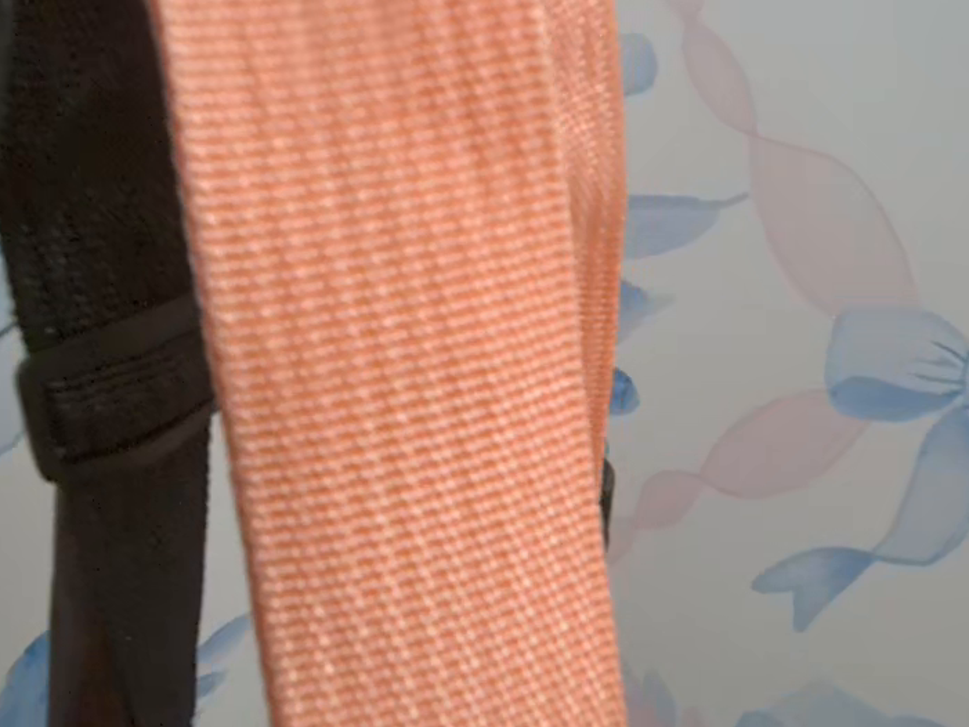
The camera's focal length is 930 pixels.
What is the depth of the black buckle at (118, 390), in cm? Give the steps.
Actual span ≈ 2.0 cm
Opposite edges: (96, 329), (146, 465)
Span in the image = √((146 − 96)² + (465 − 329)²) = 145 px
Distance from the camera = focal length × actual span ÷ span in the image = 930 × 2.0 ÷ 145 = 12.8 cm
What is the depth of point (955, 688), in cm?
43.1
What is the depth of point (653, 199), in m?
0.486
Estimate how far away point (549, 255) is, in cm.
9.8
